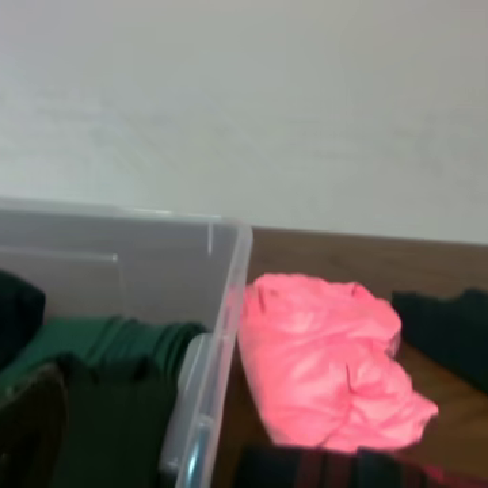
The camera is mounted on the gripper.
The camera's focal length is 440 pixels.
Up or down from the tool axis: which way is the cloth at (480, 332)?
Down
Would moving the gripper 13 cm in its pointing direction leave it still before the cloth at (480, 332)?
Yes
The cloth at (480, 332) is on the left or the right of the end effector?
Right
